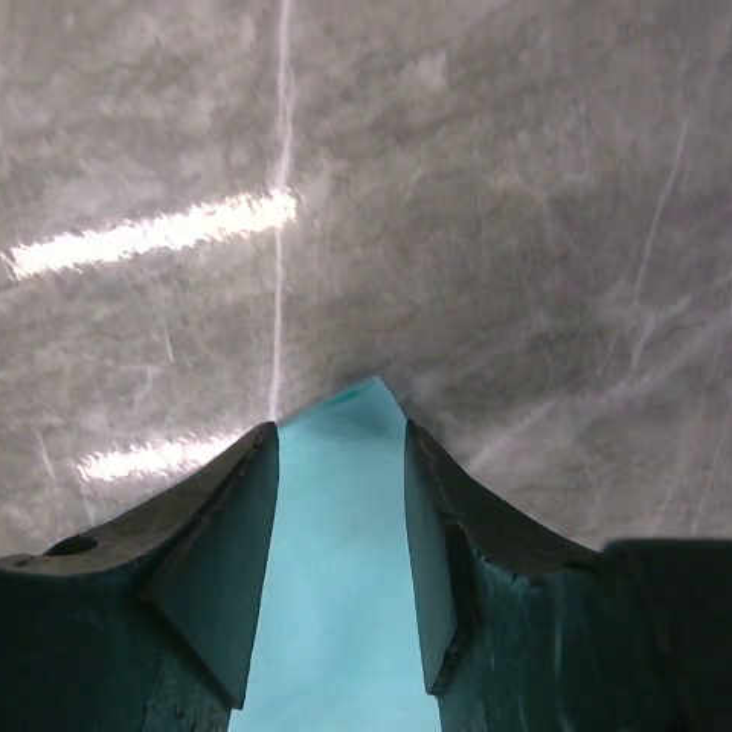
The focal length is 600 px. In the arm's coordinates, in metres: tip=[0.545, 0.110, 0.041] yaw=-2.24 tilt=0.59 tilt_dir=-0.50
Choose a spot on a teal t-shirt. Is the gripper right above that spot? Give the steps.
Teal t-shirt: pixel (342, 612)
Where the gripper would land: (351, 405)
Error right in the image ≈ -0.004 m
Error up in the image ≈ -0.073 m
Image right, in the arm's axes = (cos(yaw), sin(yaw)) = (cos(-2.24), sin(-2.24)) = (-0.620, -0.784)
Image up, in the arm's axes = (-sin(yaw), cos(yaw)) = (0.784, -0.620)
Move = error right × image right + error up × image up = -0.004 × (-0.620, -0.784) + (-0.073) × (0.784, -0.620) = (-0.055, 0.048) m
Goal = tip + move = (0.545, 0.110) + (-0.055, 0.048) = (0.490, 0.158) m
Length of the move = √((-0.055)² + 0.048²) = 0.073 m
Lined up (within 0.02 m)? 0.073 ≥ 0.02, so no
